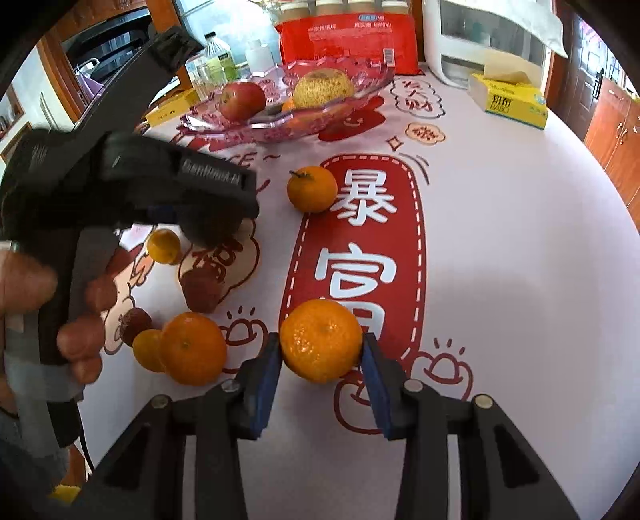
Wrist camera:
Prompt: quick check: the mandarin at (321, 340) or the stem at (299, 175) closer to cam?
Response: the mandarin

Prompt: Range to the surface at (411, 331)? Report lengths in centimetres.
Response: ~13.7 cm

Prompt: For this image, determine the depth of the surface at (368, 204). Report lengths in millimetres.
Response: ~191 mm

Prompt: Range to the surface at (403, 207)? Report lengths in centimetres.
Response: ~18.4 cm

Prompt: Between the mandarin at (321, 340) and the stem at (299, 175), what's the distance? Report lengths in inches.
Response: ~4.7 in

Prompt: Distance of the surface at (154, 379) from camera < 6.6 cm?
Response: no

